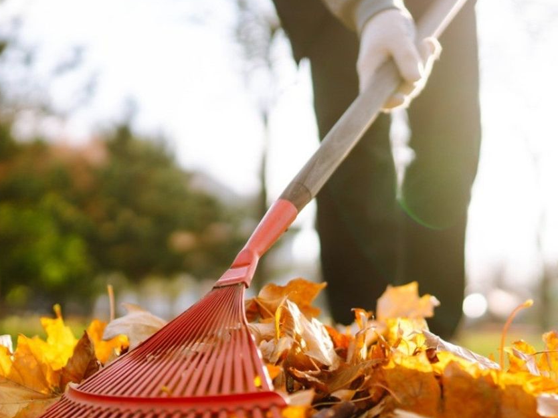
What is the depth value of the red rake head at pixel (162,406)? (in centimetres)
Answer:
103.7 cm, roughly.
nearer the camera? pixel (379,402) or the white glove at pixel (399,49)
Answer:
Pixel (379,402) sits closer.
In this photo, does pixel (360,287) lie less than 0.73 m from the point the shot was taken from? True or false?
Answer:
False
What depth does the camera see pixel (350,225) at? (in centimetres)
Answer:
Close to 177.5 cm.
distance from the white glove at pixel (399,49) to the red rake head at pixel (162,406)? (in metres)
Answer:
Roughly 0.707 m.
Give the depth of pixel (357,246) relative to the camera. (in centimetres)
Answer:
About 177.2 cm from the camera.
